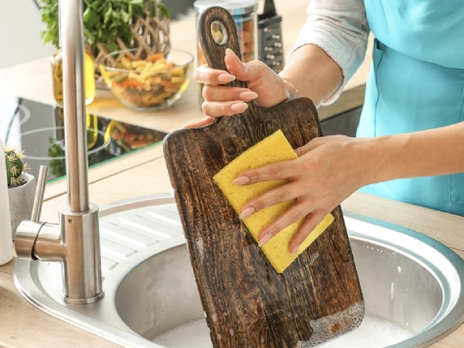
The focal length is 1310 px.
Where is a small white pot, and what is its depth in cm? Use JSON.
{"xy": [22, 202], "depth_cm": 175.5}
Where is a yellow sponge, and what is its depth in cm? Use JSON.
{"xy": [269, 214], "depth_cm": 167.6}
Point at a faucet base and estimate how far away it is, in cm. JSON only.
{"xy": [80, 255], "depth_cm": 160.9}
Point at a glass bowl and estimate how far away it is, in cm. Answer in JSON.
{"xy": [147, 77], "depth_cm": 240.7}
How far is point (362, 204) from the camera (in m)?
1.921
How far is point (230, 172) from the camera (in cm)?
164.2
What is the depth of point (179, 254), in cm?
184.3
